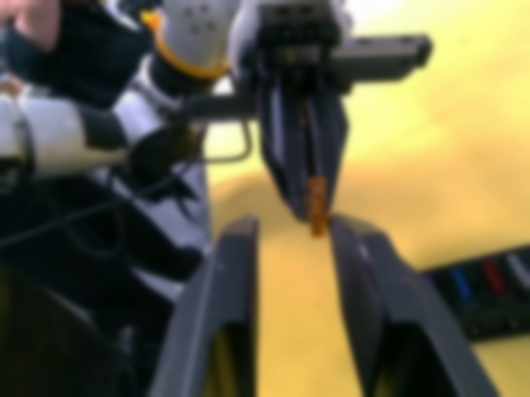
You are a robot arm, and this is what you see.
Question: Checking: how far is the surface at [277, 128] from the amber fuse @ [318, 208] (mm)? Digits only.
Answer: 42

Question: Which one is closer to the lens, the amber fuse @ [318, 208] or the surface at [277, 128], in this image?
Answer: amber fuse @ [318, 208]

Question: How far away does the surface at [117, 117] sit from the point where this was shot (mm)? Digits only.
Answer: 294

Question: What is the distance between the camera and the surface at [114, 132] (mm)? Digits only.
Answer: 289

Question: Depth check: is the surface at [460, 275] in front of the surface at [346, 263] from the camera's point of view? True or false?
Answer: false

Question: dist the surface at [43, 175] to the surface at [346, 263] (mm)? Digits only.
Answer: 279

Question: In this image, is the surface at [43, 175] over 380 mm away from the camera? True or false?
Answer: false

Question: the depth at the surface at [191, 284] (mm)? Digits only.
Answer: 68

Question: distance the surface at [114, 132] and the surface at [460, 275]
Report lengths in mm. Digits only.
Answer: 297

